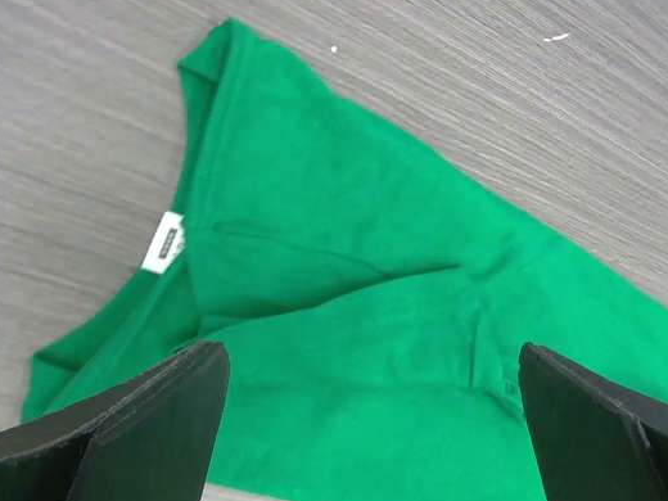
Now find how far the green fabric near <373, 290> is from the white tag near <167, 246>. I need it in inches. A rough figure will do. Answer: 4
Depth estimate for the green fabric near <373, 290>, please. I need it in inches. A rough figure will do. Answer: 11
